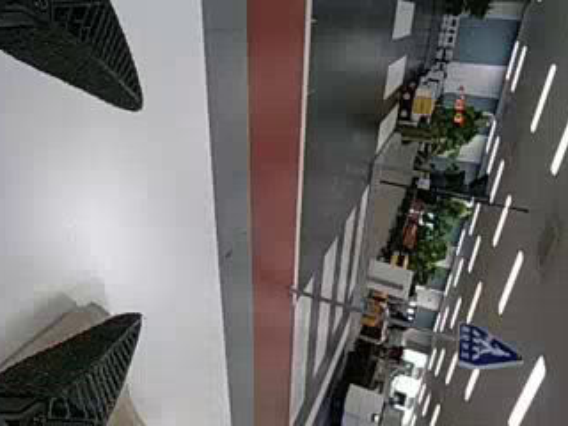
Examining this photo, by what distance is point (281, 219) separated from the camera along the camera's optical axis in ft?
10.06

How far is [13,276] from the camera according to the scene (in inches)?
11.36

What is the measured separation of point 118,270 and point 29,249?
10.0 cm

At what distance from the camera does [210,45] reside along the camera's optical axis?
5.733ft

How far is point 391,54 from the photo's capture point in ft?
20.29

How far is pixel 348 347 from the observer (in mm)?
8460

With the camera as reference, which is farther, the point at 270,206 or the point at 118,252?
the point at 270,206

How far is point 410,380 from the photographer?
11186 millimetres

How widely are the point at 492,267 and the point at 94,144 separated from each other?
9224 millimetres

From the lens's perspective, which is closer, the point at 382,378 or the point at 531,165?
the point at 531,165

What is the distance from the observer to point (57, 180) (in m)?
0.30

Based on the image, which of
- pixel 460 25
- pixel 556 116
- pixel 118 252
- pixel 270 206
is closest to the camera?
pixel 118 252

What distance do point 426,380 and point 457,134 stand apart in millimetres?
7210

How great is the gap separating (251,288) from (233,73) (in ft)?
4.95

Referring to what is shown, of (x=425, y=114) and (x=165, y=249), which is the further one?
(x=425, y=114)

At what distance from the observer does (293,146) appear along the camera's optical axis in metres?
2.98

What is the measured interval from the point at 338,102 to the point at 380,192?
451.9cm

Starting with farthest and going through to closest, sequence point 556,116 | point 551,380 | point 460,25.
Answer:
point 460,25
point 556,116
point 551,380

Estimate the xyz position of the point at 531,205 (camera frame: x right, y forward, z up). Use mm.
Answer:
(4263, 6433, 138)

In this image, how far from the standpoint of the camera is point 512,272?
21.122 feet

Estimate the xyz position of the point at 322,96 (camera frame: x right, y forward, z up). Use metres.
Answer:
(0.337, 3.363, 1.022)

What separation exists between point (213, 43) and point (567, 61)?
22.710 feet

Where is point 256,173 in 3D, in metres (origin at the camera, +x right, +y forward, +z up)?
(-0.174, 2.473, 0.256)
